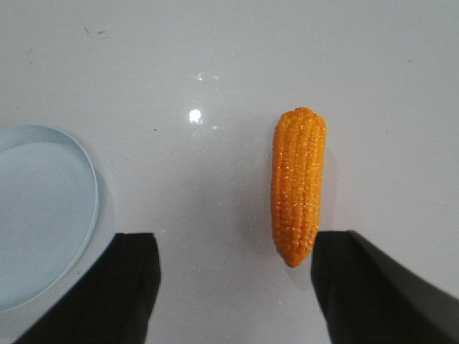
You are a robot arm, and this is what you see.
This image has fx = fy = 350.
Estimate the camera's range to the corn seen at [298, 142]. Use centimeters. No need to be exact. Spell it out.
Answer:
thirty centimetres
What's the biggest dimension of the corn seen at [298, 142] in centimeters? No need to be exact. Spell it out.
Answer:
fourteen centimetres
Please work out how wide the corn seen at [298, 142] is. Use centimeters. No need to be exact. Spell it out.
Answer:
four centimetres
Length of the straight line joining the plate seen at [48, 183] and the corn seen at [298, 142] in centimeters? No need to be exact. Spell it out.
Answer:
twenty-six centimetres
